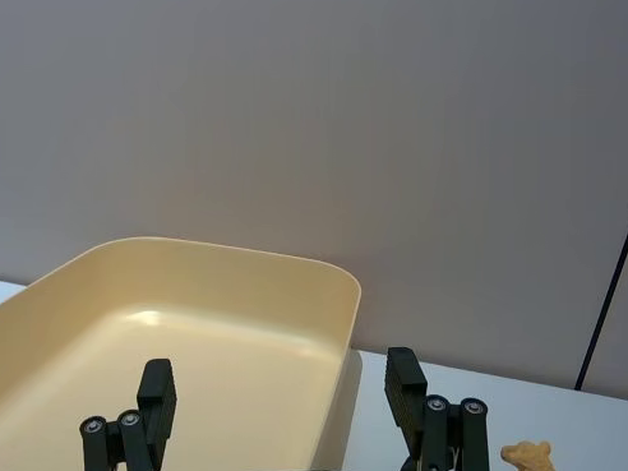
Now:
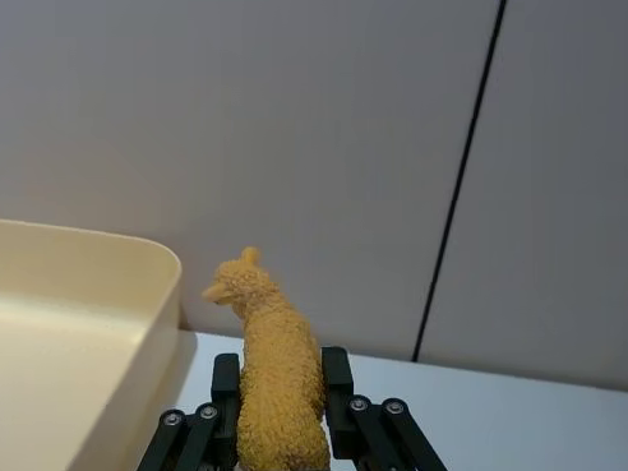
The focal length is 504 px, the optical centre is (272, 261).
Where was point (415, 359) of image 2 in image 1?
[578, 387]
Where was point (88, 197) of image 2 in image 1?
[271, 222]
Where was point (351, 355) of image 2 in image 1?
[513, 381]
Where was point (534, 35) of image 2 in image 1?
out of view
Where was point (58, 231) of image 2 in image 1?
[242, 252]
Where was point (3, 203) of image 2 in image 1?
[193, 226]
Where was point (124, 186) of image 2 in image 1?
[305, 213]
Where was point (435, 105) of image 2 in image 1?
[618, 138]
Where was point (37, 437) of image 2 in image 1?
[235, 433]
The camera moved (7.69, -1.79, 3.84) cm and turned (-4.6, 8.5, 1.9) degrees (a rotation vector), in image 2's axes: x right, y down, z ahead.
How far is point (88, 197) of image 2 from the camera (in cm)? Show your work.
In image 1: (271, 222)
Lens distortion: small
Without the rotation = (271, 222) rotated by (4.6, -8.5, -1.9) degrees = (193, 181)
Disparity in x = 193 - 88 = 105 px
Pixels from centre = 193 - 272 = -79 px
Depth = (focal length · move right - pixels from centre · move ahead) / disparity = (504 · 7.69 - (-79) · 3.84) / 105 = (3875.76 - (-303.36)) / 105 = 4179.12 / 105 = 39.8 cm
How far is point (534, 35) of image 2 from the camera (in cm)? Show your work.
In image 1: out of view, so can't triangulate
Depth by eye ≈ 30.7 cm
